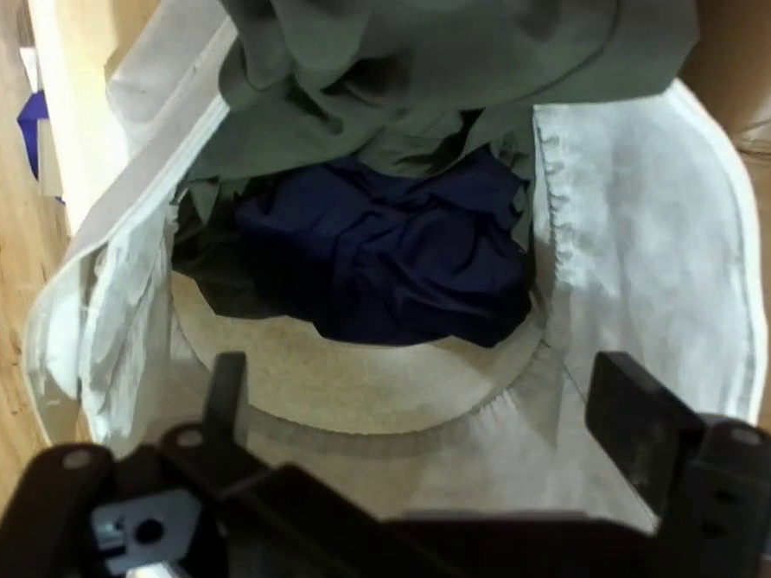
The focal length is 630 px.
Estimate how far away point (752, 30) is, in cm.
61.9
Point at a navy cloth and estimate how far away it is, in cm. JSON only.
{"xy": [381, 256], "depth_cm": 56.8}
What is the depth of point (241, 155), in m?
0.39
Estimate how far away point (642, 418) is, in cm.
13.6
